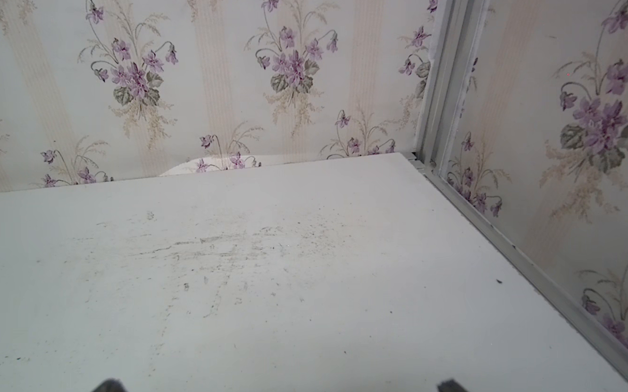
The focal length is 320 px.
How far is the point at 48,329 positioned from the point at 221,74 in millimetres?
346

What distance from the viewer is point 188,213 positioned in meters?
0.365

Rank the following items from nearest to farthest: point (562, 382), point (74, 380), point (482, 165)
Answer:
point (74, 380), point (562, 382), point (482, 165)

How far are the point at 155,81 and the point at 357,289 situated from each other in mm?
368

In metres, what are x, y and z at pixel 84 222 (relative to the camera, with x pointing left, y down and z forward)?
(0.273, 0.029, 0.344)

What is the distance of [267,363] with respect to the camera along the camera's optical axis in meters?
0.218

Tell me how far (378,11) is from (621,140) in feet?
0.961

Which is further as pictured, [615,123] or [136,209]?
[136,209]

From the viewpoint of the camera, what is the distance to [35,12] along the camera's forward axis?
0.357 metres

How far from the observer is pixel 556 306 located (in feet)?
0.910

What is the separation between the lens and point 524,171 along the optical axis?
0.402 metres

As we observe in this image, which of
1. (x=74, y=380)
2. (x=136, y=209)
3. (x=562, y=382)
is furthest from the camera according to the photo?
(x=136, y=209)

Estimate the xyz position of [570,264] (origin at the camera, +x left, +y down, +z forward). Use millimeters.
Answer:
(-254, 66, 352)

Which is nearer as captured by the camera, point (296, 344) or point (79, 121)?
point (296, 344)

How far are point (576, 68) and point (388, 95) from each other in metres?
0.218

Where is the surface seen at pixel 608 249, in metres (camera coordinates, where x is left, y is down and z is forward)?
(-0.261, 0.047, 0.320)

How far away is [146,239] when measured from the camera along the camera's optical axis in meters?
0.323

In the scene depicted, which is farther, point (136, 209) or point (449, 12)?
point (449, 12)

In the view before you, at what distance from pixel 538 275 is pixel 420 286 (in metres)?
0.167

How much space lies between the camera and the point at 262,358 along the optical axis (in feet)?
0.723

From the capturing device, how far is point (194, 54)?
0.422m

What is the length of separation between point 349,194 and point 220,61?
0.801 feet

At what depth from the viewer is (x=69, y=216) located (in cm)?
35.2
